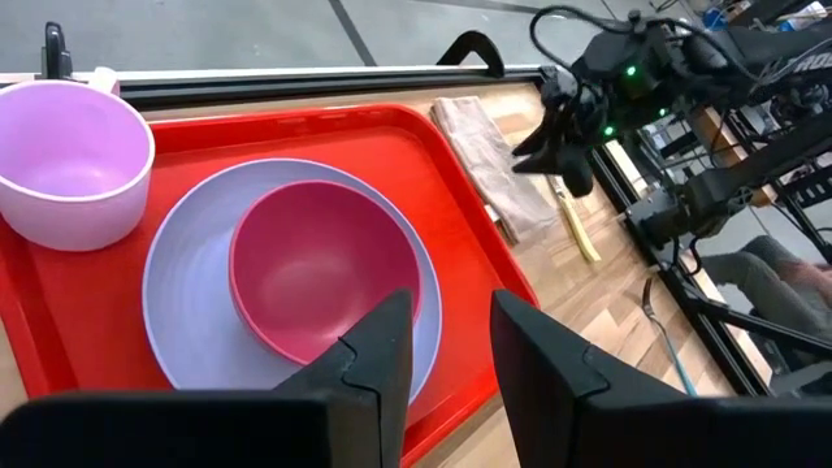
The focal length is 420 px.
Input: What left/right and up/down correction puts the lavender plate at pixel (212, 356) dead ahead of the jaws?
[1] left by 17 centimetres / up by 14 centimetres [2] right by 17 centimetres / down by 14 centimetres [3] right by 17 centimetres / up by 14 centimetres [4] left by 17 centimetres / down by 14 centimetres
Output: 4
Input: Give the fingertip-relative position of the mug, gripper frame.
[1] right by 25 centimetres / up by 2 centimetres / forward by 20 centimetres [2] right by 25 centimetres / down by 2 centimetres / forward by 20 centimetres [3] left by 25 centimetres / down by 2 centimetres / forward by 20 centimetres [4] left by 25 centimetres / up by 2 centimetres / forward by 20 centimetres
Output: 4
Input: For alignment with the bowl at pixel (321, 258), is a left correction of the hand required?
[1] No [2] Yes
Output: 2
Input: Moving forward 21 centimetres along where it's aimed, does the hand stay short of the red tray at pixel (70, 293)?
[1] Yes [2] No
Output: 2
Input: Quick check: fingertips to the lavender plate, along the approach axis, how far?
[1] 17 centimetres [2] 4 centimetres [3] 7 centimetres [4] 11 centimetres
Output: 1
